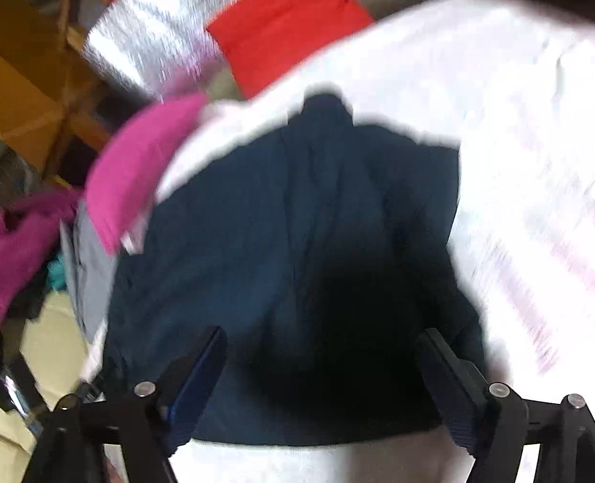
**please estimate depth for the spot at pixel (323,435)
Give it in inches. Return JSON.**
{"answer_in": 5.7}

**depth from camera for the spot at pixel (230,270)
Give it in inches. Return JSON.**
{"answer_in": 8.9}

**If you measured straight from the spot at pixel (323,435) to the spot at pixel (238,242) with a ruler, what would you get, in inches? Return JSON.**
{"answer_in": 6.2}

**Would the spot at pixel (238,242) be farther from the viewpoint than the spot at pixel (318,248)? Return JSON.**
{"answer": true}

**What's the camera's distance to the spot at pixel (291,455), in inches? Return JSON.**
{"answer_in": 6.7}

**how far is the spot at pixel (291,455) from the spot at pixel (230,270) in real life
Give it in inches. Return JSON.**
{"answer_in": 5.9}

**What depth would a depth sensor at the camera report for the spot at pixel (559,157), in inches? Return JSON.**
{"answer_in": 5.6}

